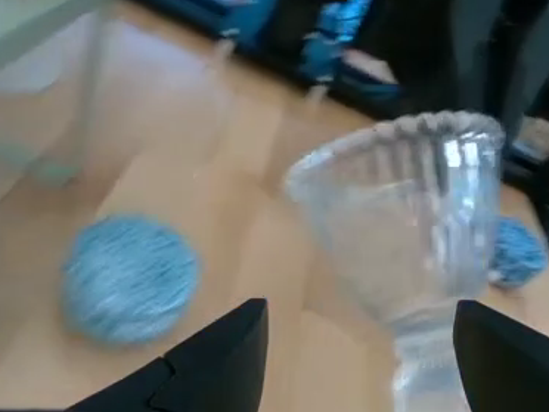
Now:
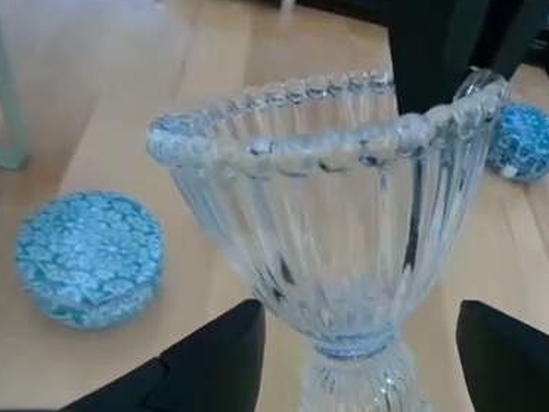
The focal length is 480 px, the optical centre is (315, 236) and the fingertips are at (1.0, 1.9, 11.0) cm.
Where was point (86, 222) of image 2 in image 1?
[135, 243]
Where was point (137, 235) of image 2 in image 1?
[179, 264]
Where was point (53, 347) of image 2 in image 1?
[75, 356]
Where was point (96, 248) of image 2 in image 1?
[142, 268]
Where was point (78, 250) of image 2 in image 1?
[126, 266]
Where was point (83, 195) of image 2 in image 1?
[133, 219]
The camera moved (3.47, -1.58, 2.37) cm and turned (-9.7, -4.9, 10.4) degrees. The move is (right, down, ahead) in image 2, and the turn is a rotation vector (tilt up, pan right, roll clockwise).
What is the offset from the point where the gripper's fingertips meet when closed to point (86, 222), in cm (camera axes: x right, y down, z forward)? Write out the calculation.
In image 1: (135, 243)
Lens distortion: small
Corrected for the turn = (135, 243) rotated by (9.7, 4.9, -10.4) degrees = (176, 191)
Parallax in x = 176 − 86 = 90 px
Pixels from centre = 176 − 315 = -139 px
Depth = (focal length × move right − pixels from centre × move ahead) / parallax = (480 × 3.47 − (-139) × 2.37) / 90 = (1665.6 − (-329.43)) / 90 = 1995.03 / 90 = 22.2 cm
Right of the camera = (x − centre x) × depth / focal length = (86 − 315) × 22.2 / 480 = -10.6 cm
Down from the camera = (y − centre y) × depth / focal length = (222 − 236) × 22.2 / 480 = -0.6 cm
From the fingertips = (right, down, depth) − fingertips = (-10.6, -0.6, 22.2) − (1.0, 1.9, 11.0) = (-11.6, -2.5, 11.2) cm
Between the fingers? no
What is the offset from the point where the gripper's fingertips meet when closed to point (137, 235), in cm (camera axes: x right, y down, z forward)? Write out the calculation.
In image 1: (179, 264)
Lens distortion: small
Corrected for the turn = (179, 264) rotated by (9.7, 4.9, -10.4) degrees = (222, 203)
Parallax in x = 222 − 137 = 85 px
Pixels from centre = 222 − 315 = -93 px
Depth = (focal length × move right − pixels from centre × move ahead) / parallax = (480 × 3.47 − (-93) × 2.37) / 85 = (1665.6 − (-220.41)) / 85 = 1886.01 / 85 = 22.2 cm
Right of the camera = (x − centre x) × depth / focal length = (137 − 315) × 22.2 / 480 = -8.2 cm
Down from the camera = (y − centre y) × depth / focal length = (235 − 236) × 22.2 / 480 = 0.0 cm
From the fingertips = (right, down, depth) − fingertips = (-8.2, 0.0, 22.2) − (1.0, 1.9, 11.0) = (-9.2, -1.9, 11.2) cm
Between the fingers? no
